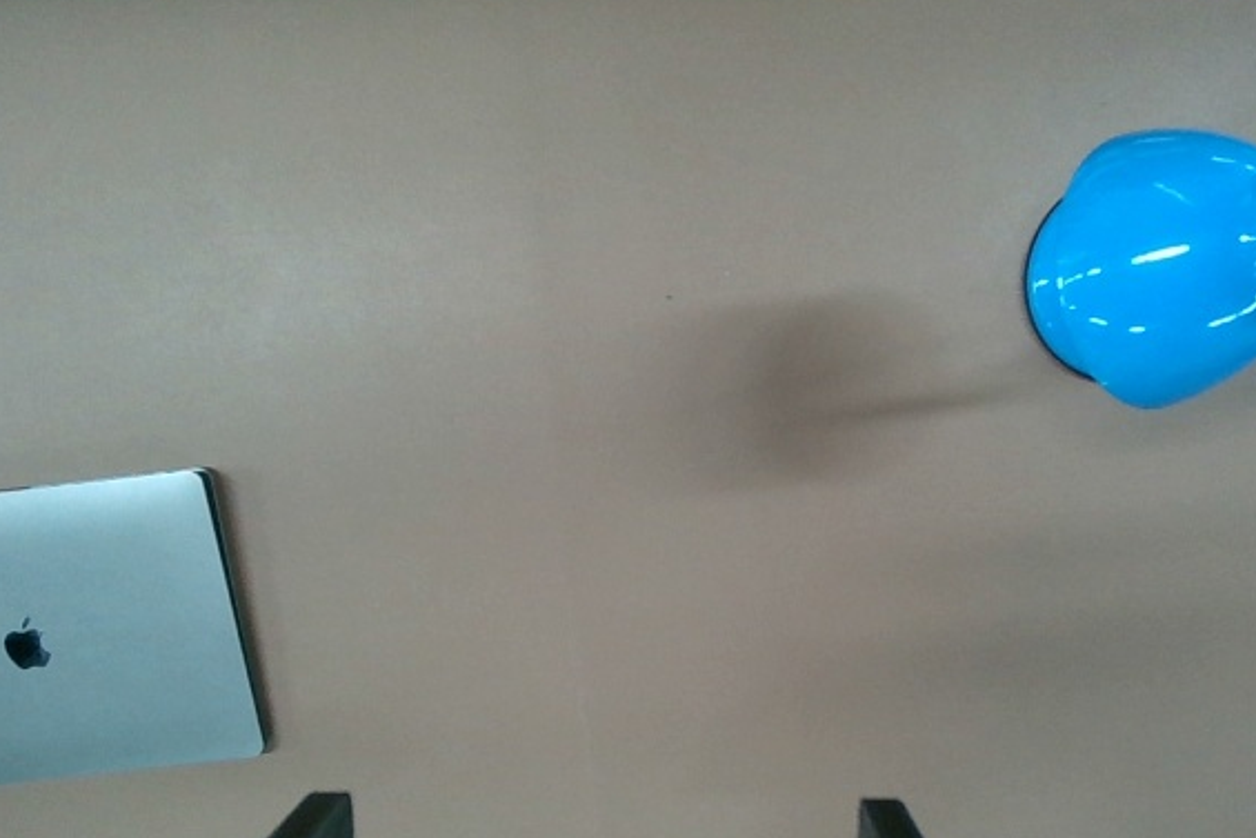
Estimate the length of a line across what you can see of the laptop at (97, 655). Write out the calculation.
True size ≈ 20.9 cm
Endpoints: (79, 486), (110, 771)
Size in pixels = √((110 − 79)² + (771 − 486)²) = 287 px
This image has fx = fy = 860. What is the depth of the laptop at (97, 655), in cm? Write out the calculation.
Distance = focal length × true size / size in pixels = 860 × 20.9 / 287 = 62.6 cm
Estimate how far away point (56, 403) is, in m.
0.58
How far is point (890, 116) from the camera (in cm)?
55.7
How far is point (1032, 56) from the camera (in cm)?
55.1
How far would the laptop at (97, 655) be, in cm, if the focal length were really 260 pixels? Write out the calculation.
Distance = focal length × true size / size in pixels = 260 × 20.9 / 287 = 18.9 cm
